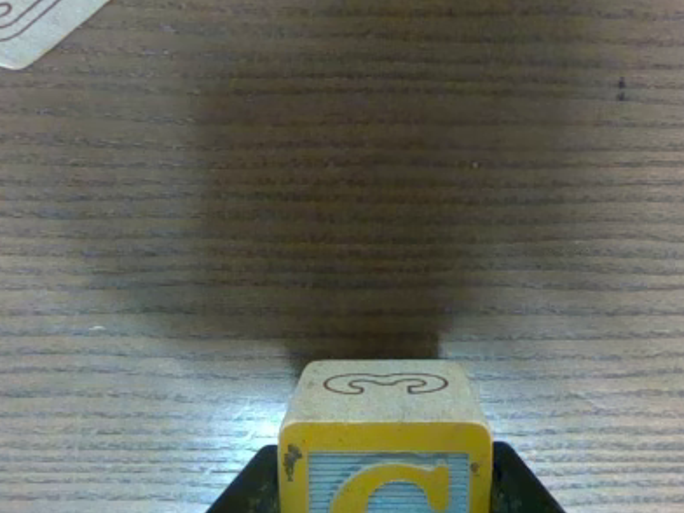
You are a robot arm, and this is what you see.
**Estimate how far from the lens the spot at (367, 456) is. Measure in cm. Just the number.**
7.4

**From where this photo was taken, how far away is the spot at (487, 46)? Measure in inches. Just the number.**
4.4

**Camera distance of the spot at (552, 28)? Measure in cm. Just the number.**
11.0

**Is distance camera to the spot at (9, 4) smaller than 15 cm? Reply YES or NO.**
YES.

